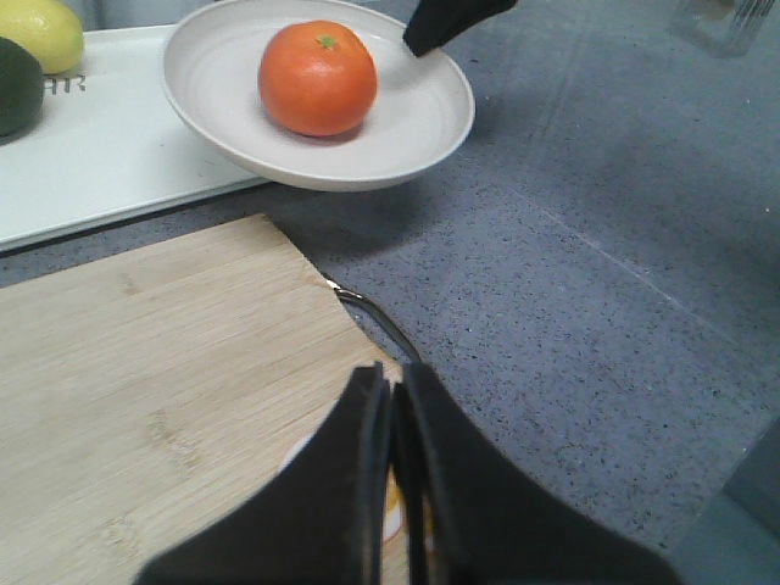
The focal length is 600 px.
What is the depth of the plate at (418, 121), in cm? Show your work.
Real size ≈ 19.1 cm
Edges: (167, 95), (472, 95)
Size in pixels = 472 − 167 = 305 px
Distance = focal length × real size ÷ size in pixels = 600 × 19.1 ÷ 305 = 37.6 cm
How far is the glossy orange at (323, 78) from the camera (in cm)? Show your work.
Real size ≈ 7.1 cm
Edges: (258, 78), (375, 78)
Size in pixels = 375 − 258 = 117 px
Distance = focal length × real size ÷ size in pixels = 600 × 7.1 ÷ 117 = 36.4 cm
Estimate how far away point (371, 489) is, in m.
0.079
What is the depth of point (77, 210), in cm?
38.1
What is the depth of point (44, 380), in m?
0.277
